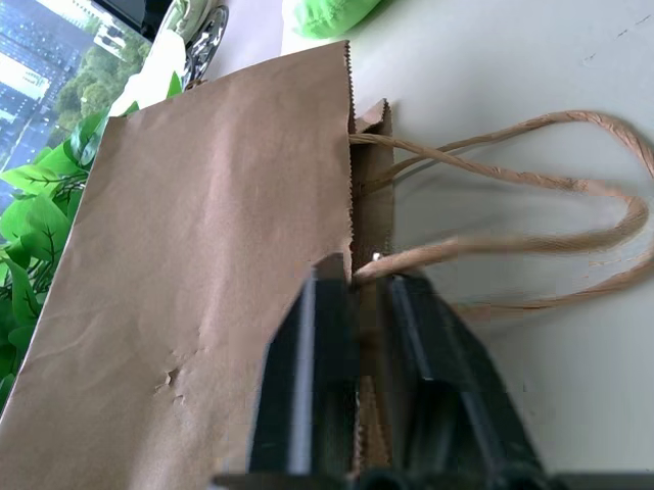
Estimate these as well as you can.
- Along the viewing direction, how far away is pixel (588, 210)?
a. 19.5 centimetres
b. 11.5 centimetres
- b
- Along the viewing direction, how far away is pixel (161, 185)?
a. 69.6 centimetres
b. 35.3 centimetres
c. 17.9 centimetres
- c
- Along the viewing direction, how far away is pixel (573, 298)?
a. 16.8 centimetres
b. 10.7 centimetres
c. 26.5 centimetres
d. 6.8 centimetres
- b
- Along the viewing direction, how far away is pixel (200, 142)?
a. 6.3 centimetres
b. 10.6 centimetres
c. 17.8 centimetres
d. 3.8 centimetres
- c
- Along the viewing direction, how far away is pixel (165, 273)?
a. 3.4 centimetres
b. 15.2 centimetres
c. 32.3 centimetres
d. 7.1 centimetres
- b
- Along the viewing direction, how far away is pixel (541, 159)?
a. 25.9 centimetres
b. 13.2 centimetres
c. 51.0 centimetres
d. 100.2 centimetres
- b
